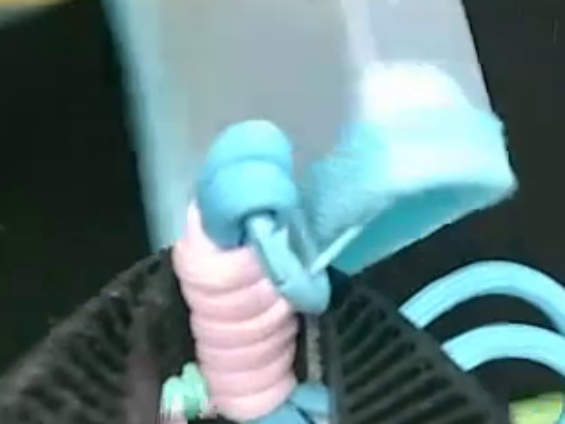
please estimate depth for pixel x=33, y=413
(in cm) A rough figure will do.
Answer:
10 centimeters
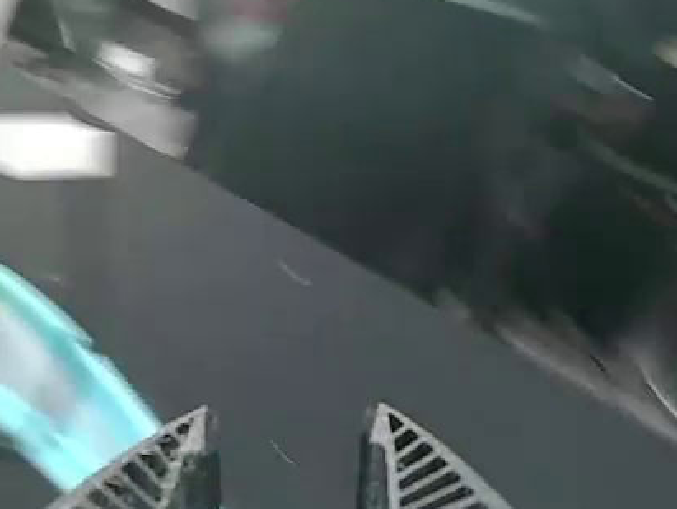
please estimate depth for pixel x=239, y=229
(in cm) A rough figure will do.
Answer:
58 centimeters
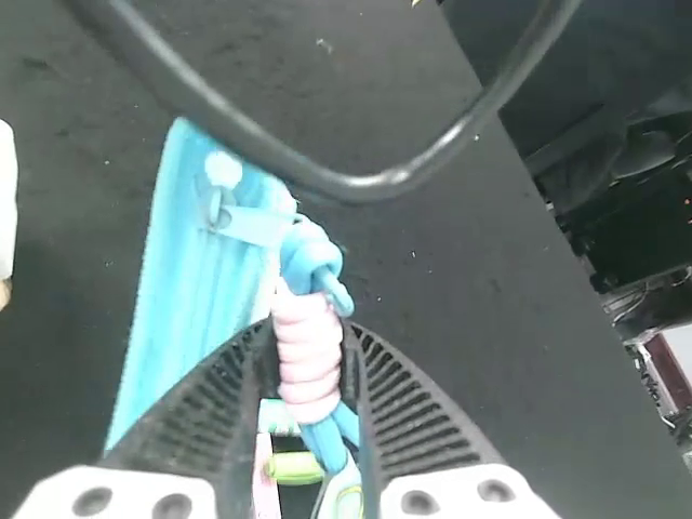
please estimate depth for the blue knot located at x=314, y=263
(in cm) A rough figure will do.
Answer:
11 centimeters
